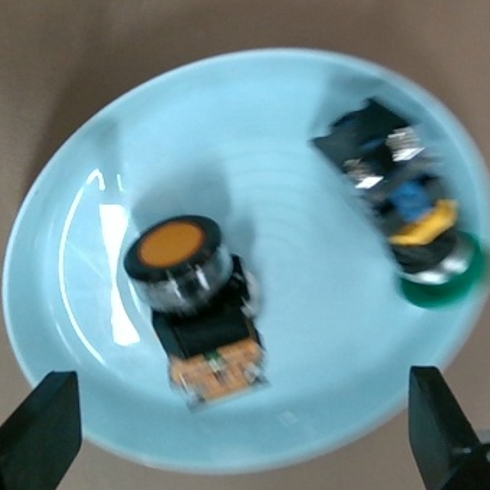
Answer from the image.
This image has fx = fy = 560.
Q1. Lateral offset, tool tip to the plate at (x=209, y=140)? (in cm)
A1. Left 1.6 centimetres.

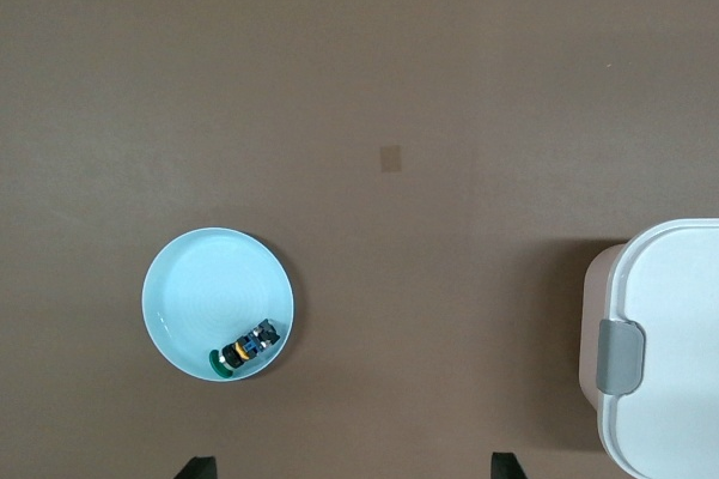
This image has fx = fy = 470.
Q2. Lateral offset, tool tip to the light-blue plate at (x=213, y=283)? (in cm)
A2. Left 20.0 centimetres.

